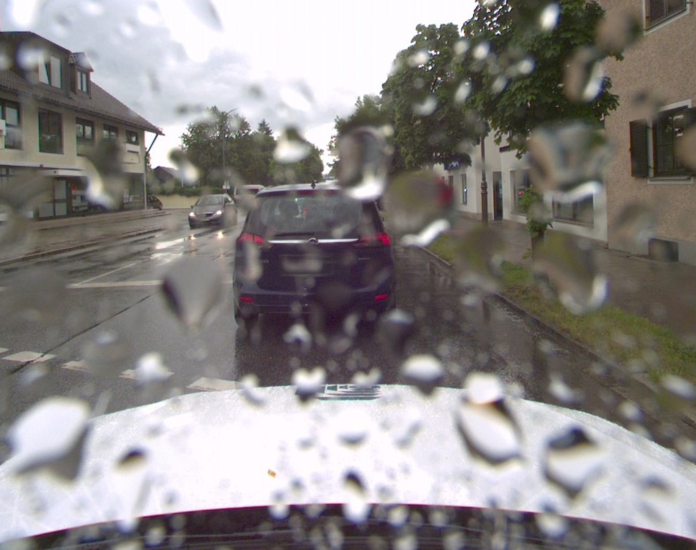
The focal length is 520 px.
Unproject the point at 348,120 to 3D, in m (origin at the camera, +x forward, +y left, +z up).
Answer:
(53.44, 0.04, 16.28)

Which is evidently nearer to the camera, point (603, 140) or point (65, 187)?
point (603, 140)

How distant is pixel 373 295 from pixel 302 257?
0.81m

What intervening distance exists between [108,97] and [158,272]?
31.7m

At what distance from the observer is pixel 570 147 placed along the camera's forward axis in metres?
13.8

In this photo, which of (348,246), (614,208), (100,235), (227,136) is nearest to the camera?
(348,246)

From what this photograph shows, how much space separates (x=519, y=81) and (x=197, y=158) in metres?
53.7

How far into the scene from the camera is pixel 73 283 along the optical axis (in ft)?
31.6

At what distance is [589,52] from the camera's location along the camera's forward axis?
6246 mm

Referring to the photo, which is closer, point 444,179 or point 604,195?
point 604,195

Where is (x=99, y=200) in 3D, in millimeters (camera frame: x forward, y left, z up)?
(30876, 15262, 4551)

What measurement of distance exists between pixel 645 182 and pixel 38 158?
1000 inches

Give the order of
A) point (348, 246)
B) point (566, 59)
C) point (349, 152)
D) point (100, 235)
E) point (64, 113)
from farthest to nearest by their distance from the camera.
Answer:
point (349, 152)
point (64, 113)
point (100, 235)
point (566, 59)
point (348, 246)

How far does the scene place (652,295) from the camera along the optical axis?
7.15 m

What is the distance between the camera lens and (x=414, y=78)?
45.3 ft

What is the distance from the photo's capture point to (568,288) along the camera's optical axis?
24.1 feet

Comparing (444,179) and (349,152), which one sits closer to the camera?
(444,179)

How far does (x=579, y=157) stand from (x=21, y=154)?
23.3 metres

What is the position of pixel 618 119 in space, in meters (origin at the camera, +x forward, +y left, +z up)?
(11.20, -5.89, 3.38)

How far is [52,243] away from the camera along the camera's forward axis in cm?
1762

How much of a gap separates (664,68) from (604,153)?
9.31 ft

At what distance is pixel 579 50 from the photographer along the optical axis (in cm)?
561

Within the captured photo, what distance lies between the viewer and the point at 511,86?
240 inches
